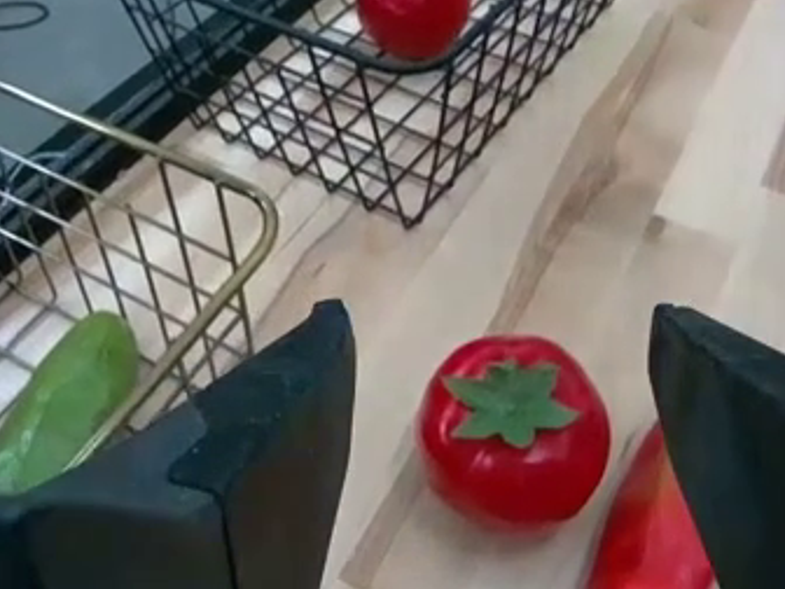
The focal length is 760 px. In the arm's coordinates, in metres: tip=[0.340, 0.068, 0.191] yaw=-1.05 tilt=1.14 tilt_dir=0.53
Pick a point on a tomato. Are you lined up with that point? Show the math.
Tomato: pixel (512, 433)
Going straight down, the gripper lands: below the image
Error right in the image ≈ 0.009 m
Error up in the image ≈ 0.056 m
Image right, in the arm's axes = (cos(yaw), sin(yaw)) = (cos(-1.05), sin(-1.05)) = (0.498, -0.867)
Image up, in the arm's axes = (-sin(yaw), cos(yaw)) = (0.867, 0.498)
Move = error right * image right + error up * image up = 0.009 * (0.498, -0.867) + 0.056 * (0.867, 0.498) = (0.053, 0.020) m
Goal = tip + move = (0.340, 0.068) + (0.053, 0.020) = (0.393, 0.088) m
Distance to move = sqrt(0.053^2 + 0.020^2) = 0.057 m
Lined up (within 0.02 m)? 0.057 >= 0.02, so no
